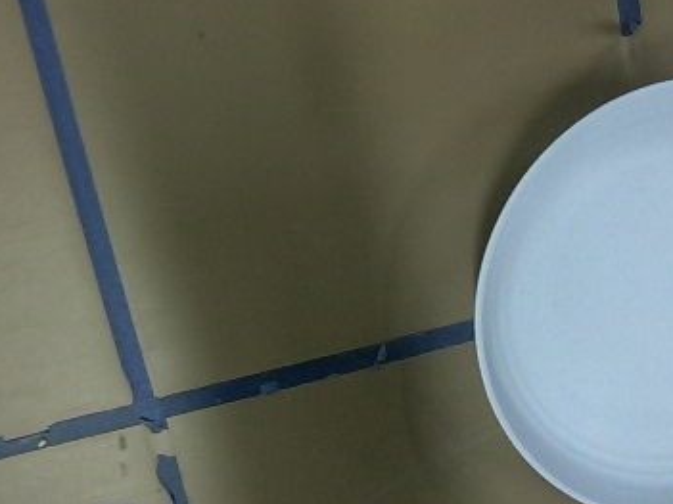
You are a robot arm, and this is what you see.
camera range to the spot at pixel (225, 35):
364 mm
camera range to the spot at pixel (280, 250):
386 mm
camera range to the spot at pixel (81, 102):
363 mm
